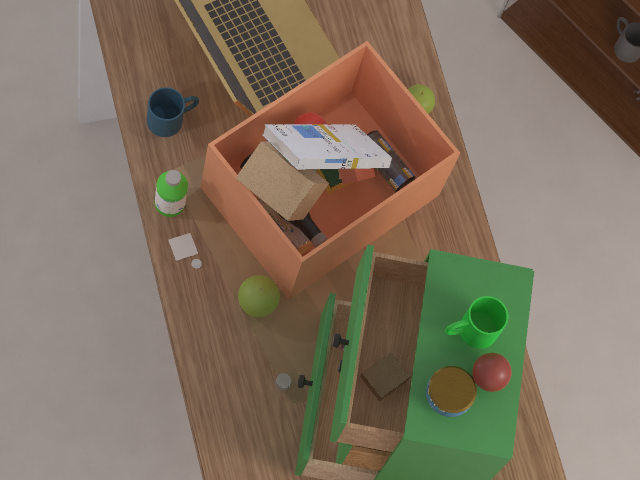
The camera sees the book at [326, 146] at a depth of 3.44 meters.
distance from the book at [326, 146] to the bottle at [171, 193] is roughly 0.33 meters
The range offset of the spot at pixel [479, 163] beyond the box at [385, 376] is 1.37 meters.
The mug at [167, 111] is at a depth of 3.71 meters.
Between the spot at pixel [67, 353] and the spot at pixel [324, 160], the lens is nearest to the spot at pixel [324, 160].
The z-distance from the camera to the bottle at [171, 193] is 3.53 meters.
